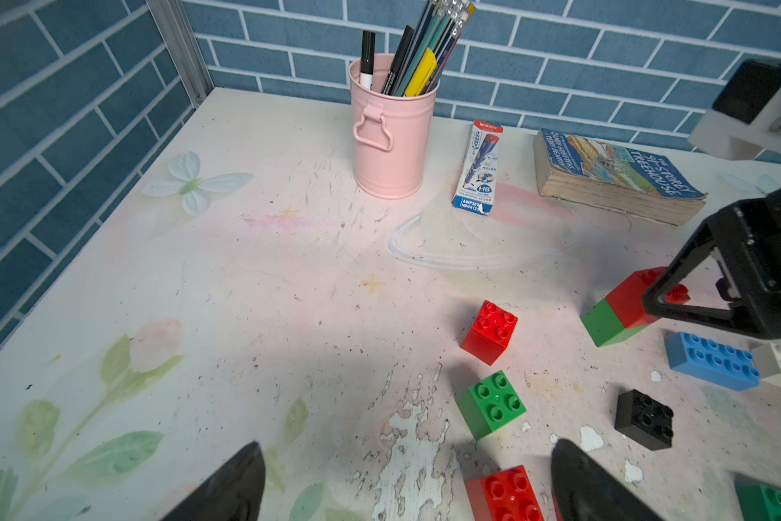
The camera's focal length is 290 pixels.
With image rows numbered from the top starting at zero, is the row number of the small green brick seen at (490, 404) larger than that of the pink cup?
yes
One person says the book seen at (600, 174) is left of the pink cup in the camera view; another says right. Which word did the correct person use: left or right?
right
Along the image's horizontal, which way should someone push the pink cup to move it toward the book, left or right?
right
